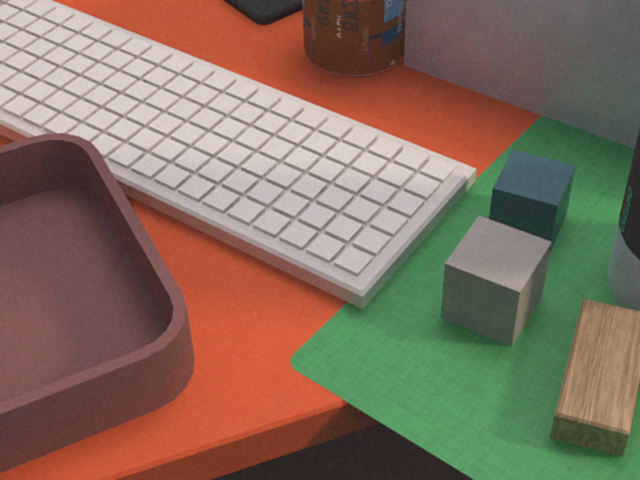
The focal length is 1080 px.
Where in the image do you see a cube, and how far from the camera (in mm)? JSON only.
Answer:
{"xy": [494, 280], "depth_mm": 559}

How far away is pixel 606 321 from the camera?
1.857 ft

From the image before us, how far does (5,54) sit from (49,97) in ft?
0.206

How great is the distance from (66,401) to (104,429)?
0.113 ft

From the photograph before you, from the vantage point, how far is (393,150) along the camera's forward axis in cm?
67.8

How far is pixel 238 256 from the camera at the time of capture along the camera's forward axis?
2.089ft

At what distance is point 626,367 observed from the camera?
543mm

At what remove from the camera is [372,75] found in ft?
2.512

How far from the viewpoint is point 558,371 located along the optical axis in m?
0.569

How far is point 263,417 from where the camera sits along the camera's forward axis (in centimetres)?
55.2

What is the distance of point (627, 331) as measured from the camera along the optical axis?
56.1 cm

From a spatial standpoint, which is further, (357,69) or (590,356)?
(357,69)

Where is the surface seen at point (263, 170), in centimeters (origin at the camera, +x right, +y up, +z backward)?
(-3.5, 4.3, -66.6)

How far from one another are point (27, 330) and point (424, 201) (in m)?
0.240

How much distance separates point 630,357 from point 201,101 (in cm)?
32.9

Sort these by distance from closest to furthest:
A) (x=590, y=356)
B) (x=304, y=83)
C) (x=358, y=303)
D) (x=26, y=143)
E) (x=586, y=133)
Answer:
(x=590, y=356) → (x=358, y=303) → (x=26, y=143) → (x=586, y=133) → (x=304, y=83)

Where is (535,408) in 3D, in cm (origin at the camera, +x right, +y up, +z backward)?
(11.0, -8.6, -55.2)

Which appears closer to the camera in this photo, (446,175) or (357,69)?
(446,175)
